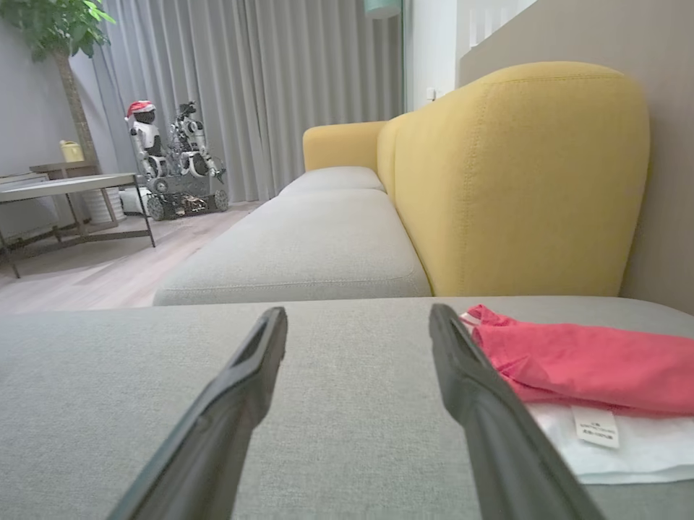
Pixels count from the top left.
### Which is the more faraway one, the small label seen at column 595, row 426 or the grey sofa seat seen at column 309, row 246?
The grey sofa seat.

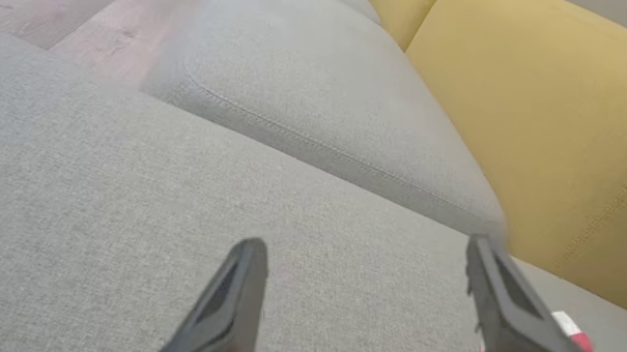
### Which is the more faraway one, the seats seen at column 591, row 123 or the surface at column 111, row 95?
The seats seen at column 591, row 123.

